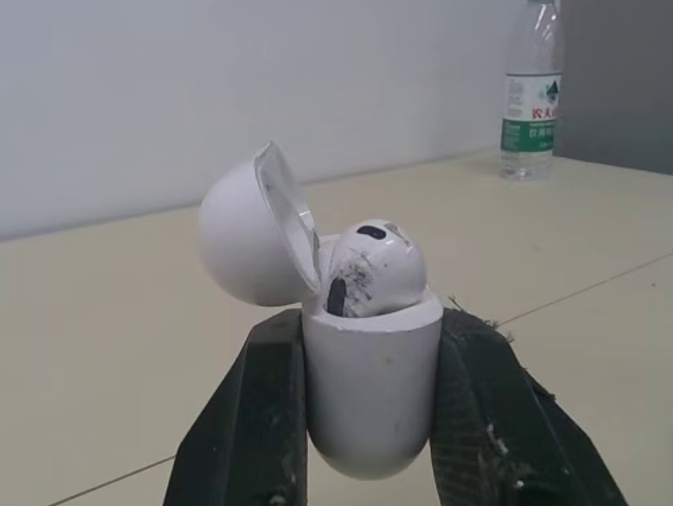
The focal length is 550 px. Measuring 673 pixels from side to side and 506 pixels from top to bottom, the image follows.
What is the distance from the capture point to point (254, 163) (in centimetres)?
7.4

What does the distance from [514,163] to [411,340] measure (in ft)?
2.313

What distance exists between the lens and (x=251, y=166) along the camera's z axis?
0.073 metres

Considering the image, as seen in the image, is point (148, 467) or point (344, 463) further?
point (148, 467)

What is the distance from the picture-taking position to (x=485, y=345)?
0.075m

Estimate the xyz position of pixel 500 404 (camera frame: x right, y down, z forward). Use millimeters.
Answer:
(20, 18, 65)

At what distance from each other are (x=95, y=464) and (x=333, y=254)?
207 mm

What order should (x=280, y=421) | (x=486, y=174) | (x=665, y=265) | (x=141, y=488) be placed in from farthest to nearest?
(x=486, y=174) > (x=665, y=265) > (x=141, y=488) > (x=280, y=421)

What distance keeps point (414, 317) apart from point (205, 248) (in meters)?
0.030

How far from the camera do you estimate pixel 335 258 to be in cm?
7.8

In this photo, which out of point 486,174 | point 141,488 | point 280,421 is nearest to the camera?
point 280,421

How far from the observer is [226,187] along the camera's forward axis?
73 millimetres

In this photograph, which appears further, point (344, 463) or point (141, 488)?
point (141, 488)

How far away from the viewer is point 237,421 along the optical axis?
63 mm

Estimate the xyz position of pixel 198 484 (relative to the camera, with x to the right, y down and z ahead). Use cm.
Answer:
(-1.6, 2.6, 6.0)

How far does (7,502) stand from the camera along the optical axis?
210mm

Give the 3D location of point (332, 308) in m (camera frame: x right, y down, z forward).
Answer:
(-0.001, 0.008, 0.077)

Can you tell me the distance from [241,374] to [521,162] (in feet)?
2.343

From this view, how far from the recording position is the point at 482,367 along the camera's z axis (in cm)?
7.1

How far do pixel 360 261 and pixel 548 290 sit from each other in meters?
0.350

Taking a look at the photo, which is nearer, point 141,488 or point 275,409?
point 275,409

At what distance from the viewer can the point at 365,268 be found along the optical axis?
0.076 m
